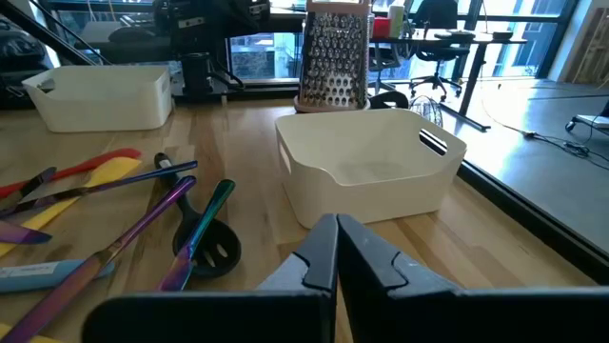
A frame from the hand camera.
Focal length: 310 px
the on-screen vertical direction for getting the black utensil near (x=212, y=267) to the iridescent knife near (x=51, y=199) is up
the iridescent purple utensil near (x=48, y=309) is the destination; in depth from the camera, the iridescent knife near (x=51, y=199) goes closer
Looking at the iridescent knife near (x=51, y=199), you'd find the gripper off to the right in this shot.
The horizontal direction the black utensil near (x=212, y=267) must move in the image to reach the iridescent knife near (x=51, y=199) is left.
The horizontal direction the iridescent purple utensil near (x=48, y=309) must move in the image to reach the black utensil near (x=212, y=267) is right.
